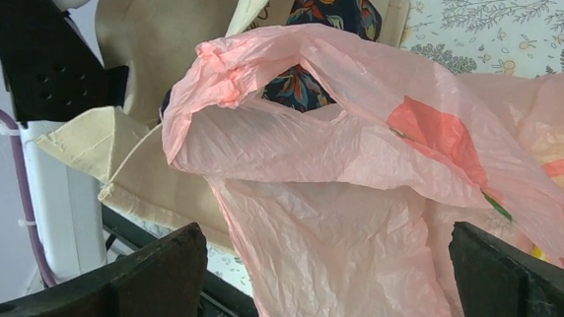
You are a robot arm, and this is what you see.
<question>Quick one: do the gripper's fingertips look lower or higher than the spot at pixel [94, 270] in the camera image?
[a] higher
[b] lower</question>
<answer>a</answer>
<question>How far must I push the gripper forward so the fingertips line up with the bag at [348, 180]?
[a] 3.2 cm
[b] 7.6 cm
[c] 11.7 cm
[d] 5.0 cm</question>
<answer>c</answer>
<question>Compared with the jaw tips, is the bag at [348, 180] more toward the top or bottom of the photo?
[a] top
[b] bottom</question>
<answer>a</answer>
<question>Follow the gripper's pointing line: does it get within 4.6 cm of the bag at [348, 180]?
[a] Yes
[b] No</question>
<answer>b</answer>
